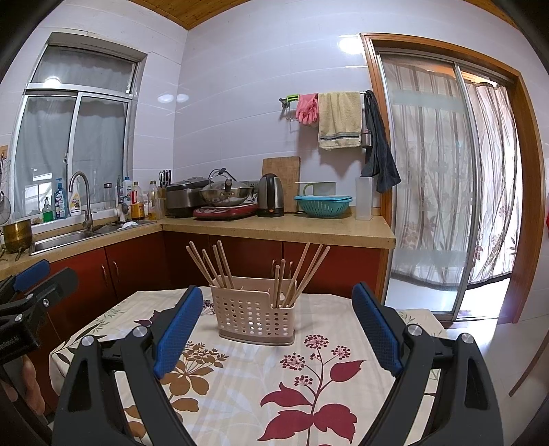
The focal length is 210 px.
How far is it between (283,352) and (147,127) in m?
1.84

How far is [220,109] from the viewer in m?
1.40

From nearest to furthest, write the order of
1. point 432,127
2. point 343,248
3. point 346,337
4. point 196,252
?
point 196,252 < point 346,337 < point 343,248 < point 432,127

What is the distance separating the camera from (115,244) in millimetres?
776

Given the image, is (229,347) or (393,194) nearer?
(229,347)

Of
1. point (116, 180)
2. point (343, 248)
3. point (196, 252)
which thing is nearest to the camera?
point (196, 252)

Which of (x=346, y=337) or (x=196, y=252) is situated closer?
(x=196, y=252)

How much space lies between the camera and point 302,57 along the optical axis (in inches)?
42.34

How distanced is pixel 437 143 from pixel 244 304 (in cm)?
155.2

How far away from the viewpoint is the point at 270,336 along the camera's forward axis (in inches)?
16.83

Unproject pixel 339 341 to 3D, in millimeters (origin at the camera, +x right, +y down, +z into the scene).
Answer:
(146, 256, 425)

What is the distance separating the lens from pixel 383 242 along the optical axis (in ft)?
2.03

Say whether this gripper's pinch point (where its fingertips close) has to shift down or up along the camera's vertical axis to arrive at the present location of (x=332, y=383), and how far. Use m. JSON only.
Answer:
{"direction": "down", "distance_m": 0.246}

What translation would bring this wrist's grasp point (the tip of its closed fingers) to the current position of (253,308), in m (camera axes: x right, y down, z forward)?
(-0.050, 0.124, 0.285)

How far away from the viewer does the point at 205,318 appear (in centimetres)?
53.0

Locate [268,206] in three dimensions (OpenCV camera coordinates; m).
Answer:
(-0.041, -0.129, 1.081)

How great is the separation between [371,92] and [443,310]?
5.229ft

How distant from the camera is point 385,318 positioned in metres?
0.08

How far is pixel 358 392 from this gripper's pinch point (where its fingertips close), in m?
0.32

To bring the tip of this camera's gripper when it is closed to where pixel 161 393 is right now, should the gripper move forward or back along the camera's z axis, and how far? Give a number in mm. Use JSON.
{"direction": "back", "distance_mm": 85}

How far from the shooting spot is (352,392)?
0.27 meters

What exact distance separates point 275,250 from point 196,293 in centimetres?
69.6

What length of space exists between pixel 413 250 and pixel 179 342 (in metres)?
1.55

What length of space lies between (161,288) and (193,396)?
3.037 feet

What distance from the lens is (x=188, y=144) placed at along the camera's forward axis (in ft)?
5.18

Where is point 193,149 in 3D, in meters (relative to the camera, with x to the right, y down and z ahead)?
(-0.697, -0.684, 1.562)

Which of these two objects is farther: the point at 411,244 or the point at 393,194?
the point at 411,244
